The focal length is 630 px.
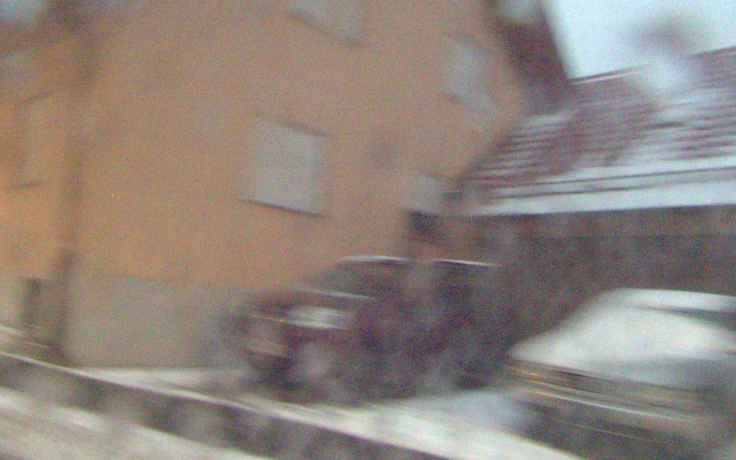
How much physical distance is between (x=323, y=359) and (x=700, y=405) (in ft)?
10.9

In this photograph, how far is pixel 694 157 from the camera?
978 centimetres

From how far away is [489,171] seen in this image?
12391 mm

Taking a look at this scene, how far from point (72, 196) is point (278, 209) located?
9.10 feet

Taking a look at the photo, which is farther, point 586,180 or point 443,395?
point 586,180

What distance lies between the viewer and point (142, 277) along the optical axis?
23.9ft

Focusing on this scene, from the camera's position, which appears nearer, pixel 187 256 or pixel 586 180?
pixel 187 256

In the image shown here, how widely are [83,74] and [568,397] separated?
6325 mm

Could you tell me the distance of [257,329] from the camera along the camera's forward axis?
6529 millimetres

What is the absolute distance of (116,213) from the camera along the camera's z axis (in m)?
7.06

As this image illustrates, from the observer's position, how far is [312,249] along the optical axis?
9.40 m

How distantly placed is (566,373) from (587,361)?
21 cm

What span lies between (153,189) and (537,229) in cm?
657

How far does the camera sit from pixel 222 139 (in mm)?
8227

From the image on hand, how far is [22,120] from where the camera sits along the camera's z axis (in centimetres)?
910

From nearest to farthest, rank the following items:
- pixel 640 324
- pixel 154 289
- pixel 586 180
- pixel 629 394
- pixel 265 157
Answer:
pixel 629 394
pixel 640 324
pixel 154 289
pixel 265 157
pixel 586 180

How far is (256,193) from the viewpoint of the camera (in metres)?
8.67

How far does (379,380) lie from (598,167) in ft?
19.9

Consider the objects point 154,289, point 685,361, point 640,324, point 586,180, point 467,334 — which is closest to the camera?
point 685,361

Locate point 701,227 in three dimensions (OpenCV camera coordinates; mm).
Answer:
(4781, -26, 9384)

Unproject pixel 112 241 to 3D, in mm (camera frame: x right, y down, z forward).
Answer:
(-2927, 123, 7023)

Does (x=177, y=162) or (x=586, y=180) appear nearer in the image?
(x=177, y=162)

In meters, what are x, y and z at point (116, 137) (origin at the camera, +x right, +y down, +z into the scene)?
(-2.89, -1.02, 7.10)
